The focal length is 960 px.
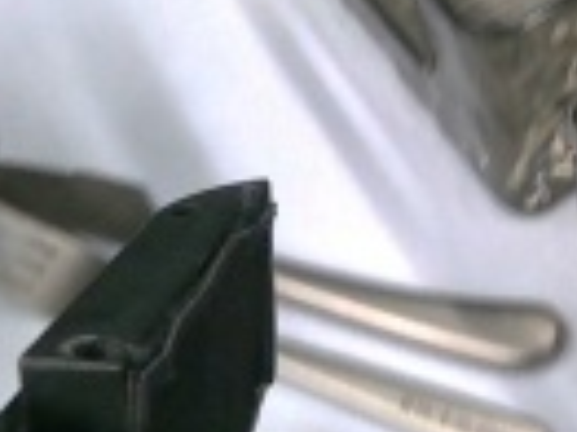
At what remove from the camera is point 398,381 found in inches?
9.69

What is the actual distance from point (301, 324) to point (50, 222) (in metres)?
0.09

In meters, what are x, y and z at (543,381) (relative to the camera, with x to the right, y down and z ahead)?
(0.064, 0.041, 0.234)

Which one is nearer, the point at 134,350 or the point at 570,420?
the point at 134,350

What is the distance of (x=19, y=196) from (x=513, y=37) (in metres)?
0.18

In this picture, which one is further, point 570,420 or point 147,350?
point 570,420

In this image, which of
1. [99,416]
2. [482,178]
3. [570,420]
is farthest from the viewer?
[482,178]

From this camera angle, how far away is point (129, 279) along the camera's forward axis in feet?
0.26

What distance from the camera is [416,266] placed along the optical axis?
26.4cm

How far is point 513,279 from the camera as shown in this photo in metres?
0.25

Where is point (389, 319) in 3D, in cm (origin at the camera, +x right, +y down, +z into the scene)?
(2.8, 2.7, 25.4)

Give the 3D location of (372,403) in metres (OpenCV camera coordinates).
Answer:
(0.022, 0.047, 0.245)

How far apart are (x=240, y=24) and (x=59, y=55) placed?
0.219ft

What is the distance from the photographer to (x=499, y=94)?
21.5 centimetres

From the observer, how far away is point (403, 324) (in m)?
0.25

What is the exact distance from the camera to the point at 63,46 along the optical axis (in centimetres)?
36.0

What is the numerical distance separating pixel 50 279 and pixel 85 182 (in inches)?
1.35

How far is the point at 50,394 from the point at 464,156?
0.22 meters

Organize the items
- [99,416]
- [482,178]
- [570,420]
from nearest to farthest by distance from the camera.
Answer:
1. [99,416]
2. [570,420]
3. [482,178]

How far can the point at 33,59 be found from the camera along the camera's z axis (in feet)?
1.19

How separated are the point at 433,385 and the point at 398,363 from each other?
0.040ft

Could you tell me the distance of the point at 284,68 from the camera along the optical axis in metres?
0.32
